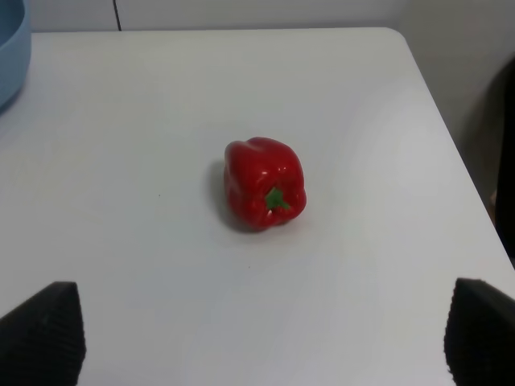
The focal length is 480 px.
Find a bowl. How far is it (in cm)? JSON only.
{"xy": [20, 48], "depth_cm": 47.9}
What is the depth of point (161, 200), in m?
0.472
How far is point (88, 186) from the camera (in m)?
0.478
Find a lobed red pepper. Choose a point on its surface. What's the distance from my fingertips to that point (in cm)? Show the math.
Where the fingertips would meet: at (274, 320), depth ≈ 12.0 cm
Lobed red pepper: at (263, 176), depth ≈ 41.5 cm
Ahead = object depth - fingertip depth = 41.5 - 12.0 = 29.5 cm
Right of the fingertips ≈ 0.2 cm
Down from the fingertips ≈ -4.8 cm
Straight-line distance = √(ahead² + right² + down²) = √(29.5² + 0.2² + (-4.8)²) = 29.9 cm
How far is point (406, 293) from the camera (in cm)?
41.8
